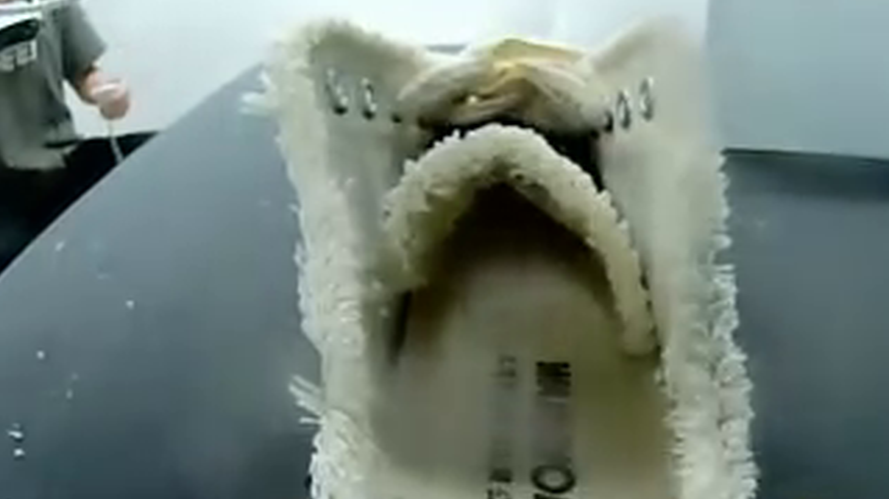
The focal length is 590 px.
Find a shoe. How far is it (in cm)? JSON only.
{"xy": [522, 464], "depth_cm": 12.0}
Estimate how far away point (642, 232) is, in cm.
12.3
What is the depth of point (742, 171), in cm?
33.5
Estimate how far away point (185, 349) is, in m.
0.18
